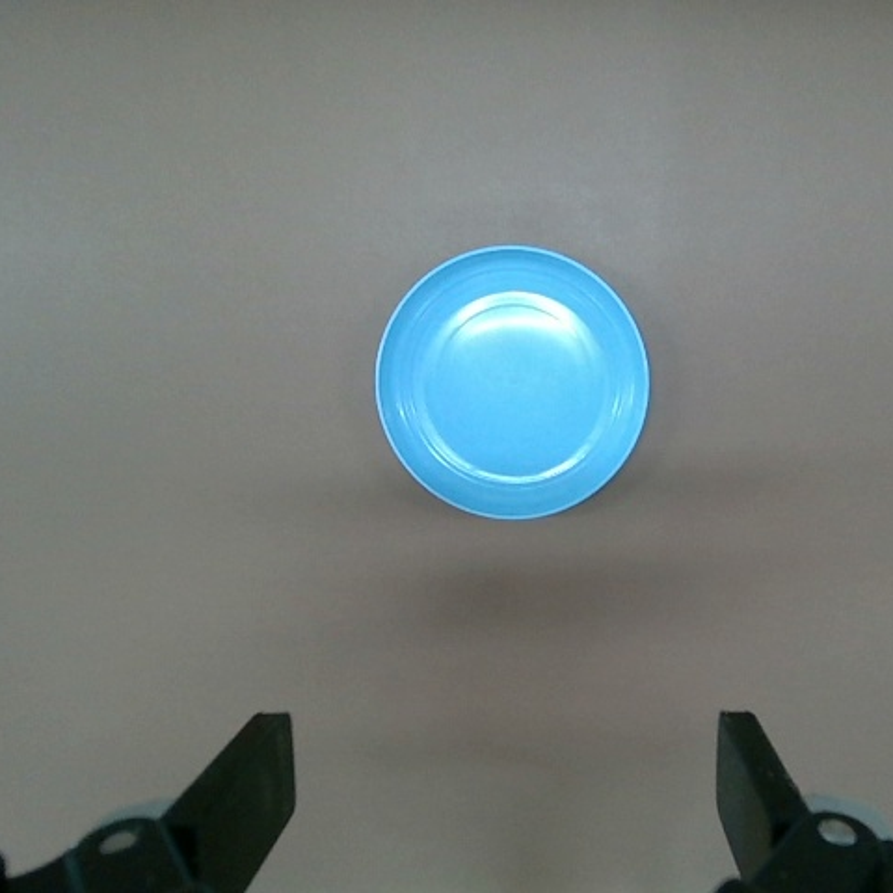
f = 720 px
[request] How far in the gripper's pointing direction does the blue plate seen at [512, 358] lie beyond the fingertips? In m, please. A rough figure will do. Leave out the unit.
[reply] 0.38
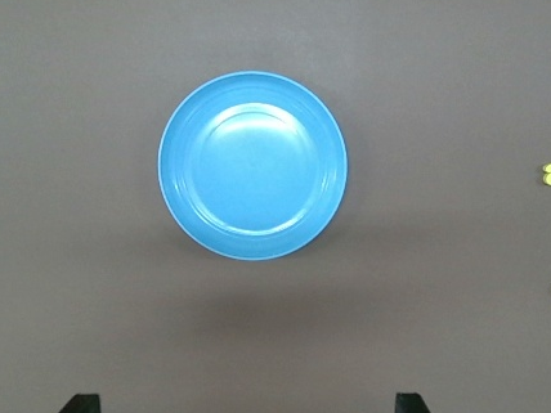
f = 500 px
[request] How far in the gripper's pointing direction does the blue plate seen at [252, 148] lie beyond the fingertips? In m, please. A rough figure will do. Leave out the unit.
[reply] 0.38
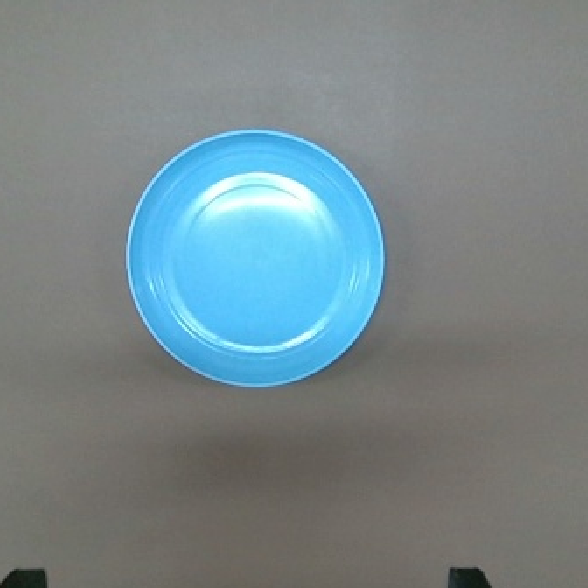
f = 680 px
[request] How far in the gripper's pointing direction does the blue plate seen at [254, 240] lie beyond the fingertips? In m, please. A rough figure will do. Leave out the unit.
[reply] 0.38
